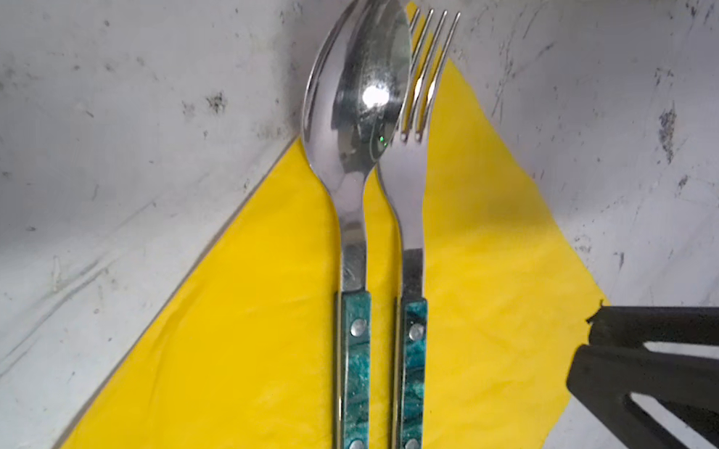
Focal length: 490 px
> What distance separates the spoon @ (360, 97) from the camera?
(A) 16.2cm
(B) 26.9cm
A
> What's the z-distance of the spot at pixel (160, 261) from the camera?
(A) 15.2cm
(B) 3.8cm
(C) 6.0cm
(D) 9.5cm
A
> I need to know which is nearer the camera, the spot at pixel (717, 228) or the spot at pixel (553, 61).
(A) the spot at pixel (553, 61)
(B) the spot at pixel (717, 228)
A
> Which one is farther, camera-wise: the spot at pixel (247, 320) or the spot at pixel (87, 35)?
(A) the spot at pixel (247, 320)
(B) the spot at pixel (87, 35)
A
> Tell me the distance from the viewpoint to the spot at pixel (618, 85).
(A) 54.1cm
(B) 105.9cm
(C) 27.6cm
C
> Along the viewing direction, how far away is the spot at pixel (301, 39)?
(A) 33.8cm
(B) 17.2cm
B
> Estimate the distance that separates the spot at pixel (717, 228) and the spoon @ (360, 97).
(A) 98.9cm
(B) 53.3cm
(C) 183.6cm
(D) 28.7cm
D
